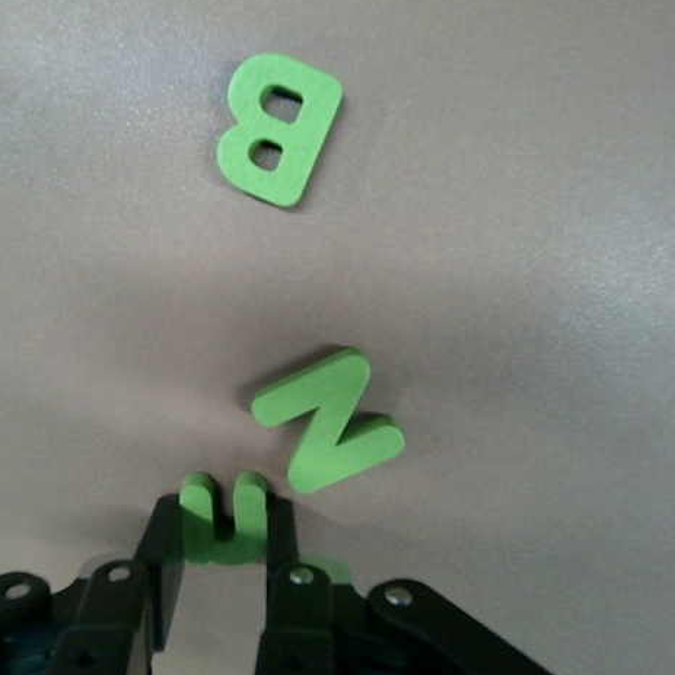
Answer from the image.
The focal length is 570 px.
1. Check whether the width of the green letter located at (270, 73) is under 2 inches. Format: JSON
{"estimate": true}
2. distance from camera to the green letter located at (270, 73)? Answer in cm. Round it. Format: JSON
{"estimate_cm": 13}
